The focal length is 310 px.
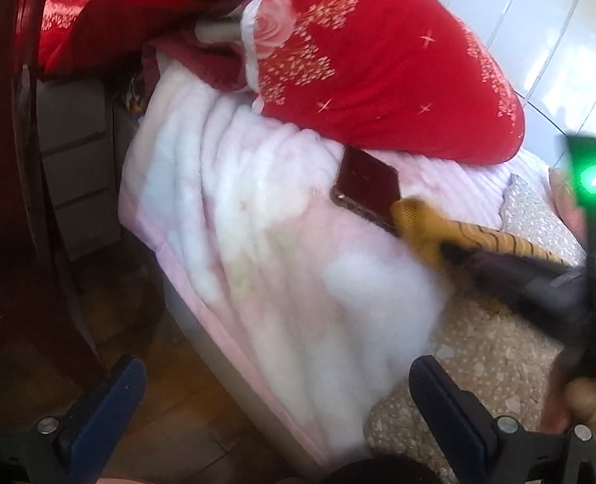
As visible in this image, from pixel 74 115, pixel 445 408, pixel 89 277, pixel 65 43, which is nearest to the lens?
pixel 445 408

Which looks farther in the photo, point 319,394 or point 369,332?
point 319,394

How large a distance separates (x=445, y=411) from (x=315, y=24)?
260mm

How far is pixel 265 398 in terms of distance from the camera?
0.37 metres

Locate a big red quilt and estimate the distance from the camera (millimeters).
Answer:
(383, 52), 264 millimeters

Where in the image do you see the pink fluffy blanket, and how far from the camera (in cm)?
(261,251), 29.1 cm

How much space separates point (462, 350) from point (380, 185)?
190 mm

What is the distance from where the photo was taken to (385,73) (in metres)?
0.29

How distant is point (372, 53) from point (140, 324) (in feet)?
2.26

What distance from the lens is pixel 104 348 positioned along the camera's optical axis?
0.57 meters

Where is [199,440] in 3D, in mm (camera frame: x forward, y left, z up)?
(512, 193, -396)

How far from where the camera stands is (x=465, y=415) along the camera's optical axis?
6.8 centimetres

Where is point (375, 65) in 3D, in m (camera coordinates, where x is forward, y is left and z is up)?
(0.279, -0.082, 0.182)

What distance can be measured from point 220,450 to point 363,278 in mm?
511

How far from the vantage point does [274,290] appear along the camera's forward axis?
29.3cm

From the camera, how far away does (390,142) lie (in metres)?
0.40

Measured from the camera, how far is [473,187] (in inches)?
17.21

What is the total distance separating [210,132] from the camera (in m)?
0.31

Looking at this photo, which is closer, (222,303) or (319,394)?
(319,394)
